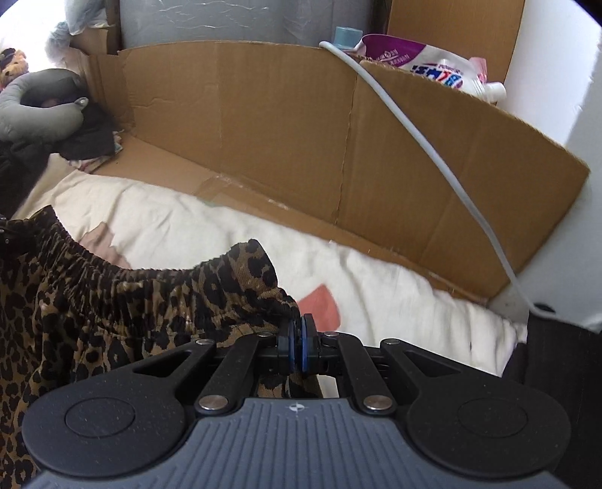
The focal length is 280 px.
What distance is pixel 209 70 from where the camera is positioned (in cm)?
30.2

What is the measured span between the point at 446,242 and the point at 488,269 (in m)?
0.061

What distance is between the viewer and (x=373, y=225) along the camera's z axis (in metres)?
0.327

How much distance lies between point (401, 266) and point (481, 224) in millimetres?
122

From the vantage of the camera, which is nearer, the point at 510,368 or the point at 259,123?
the point at 510,368

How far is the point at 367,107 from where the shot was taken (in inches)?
9.14

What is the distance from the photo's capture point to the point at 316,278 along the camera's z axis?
29.3cm

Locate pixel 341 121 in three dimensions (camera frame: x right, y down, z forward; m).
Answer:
(0.040, -0.138, 0.260)

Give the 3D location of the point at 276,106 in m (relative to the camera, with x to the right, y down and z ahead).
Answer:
(-0.030, -0.174, 0.290)

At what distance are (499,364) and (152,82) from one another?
65.6 centimetres

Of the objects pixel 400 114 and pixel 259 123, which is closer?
pixel 400 114

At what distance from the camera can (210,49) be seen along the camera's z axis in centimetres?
28.0

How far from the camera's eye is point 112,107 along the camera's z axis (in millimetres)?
477

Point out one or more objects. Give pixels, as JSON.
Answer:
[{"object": "white cable", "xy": [429, 146]}, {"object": "grey neck pillow", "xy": [34, 109]}]

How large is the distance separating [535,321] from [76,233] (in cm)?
61.3

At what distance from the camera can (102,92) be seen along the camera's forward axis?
452 mm

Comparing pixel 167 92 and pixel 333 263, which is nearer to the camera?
pixel 333 263

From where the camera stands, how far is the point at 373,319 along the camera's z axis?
10.38 inches
